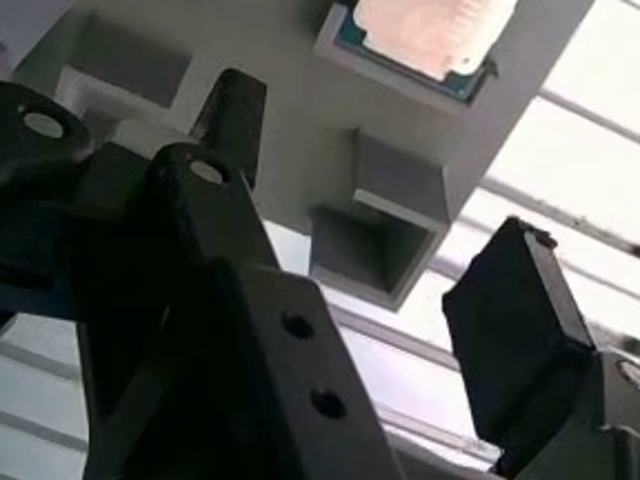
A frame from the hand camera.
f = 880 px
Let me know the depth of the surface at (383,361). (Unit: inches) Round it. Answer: Approx. 14 inches.
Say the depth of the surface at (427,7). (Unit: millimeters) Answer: Approx. 262 millimeters.
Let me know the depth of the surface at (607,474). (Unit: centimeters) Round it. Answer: Approx. 9 centimeters.
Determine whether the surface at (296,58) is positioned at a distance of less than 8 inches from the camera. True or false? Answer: False.
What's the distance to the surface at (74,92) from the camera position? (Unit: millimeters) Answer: Approx. 255 millimeters.
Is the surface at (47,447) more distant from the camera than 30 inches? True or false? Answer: False.
